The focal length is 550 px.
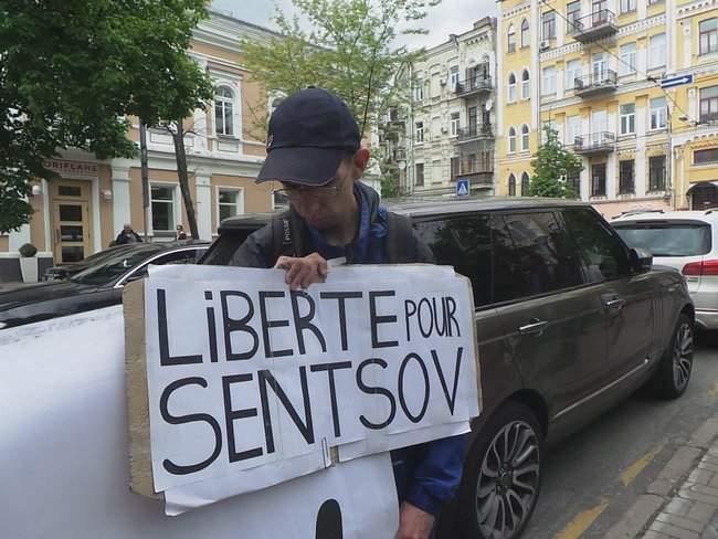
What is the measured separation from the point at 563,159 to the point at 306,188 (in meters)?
30.8

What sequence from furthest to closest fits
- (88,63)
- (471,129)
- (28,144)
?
(471,129)
(28,144)
(88,63)

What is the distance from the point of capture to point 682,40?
110 feet

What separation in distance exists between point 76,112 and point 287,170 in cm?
899

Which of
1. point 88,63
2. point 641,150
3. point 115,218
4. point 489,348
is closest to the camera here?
point 489,348

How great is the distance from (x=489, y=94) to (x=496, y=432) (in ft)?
150

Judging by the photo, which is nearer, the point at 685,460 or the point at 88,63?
the point at 685,460

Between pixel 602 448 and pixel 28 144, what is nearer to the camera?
pixel 602 448

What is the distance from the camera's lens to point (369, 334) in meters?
1.46

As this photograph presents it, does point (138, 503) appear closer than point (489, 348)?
Yes

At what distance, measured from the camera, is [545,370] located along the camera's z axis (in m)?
2.91

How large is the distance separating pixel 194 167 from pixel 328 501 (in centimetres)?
2167

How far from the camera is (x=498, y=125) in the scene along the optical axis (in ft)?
145

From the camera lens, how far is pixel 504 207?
9.96ft

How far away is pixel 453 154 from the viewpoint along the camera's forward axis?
47500mm

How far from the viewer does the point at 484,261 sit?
2.78 m

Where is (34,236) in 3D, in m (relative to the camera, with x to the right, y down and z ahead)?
(-10.16, -1.02, 17.28)

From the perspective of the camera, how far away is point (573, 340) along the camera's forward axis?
3.18m

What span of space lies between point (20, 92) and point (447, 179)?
41.6 meters

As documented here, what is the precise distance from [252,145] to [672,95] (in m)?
26.6

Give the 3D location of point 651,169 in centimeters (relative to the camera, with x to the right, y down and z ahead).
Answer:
(1852, -634, 3494)

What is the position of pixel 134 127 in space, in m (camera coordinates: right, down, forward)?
(-8.00, -5.05, 19.61)

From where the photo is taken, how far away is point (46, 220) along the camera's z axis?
17.6 metres
